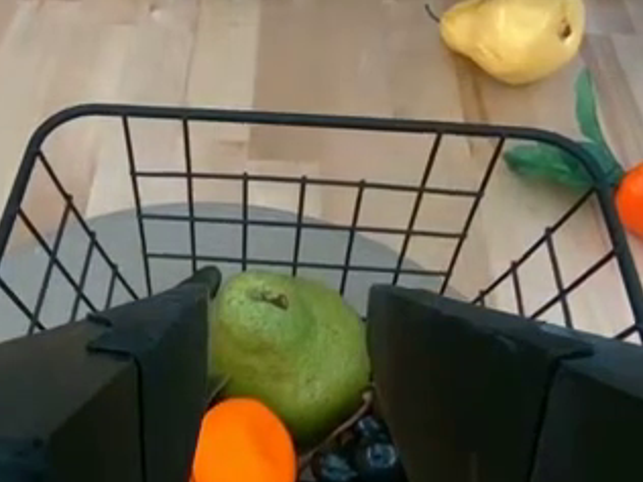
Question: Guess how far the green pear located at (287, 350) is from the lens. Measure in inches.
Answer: The depth is 10.3 inches.

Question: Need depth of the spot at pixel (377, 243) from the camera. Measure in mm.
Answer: The camera is 384 millimeters from the spot at pixel (377, 243).

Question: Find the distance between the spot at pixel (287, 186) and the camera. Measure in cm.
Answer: I'd say 40.3 centimeters.

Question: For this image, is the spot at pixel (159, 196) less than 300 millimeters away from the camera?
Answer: nope

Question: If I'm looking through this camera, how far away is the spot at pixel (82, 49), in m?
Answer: Depth: 0.454 meters.

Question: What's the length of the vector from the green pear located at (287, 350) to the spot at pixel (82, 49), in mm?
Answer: I get 309 millimeters.

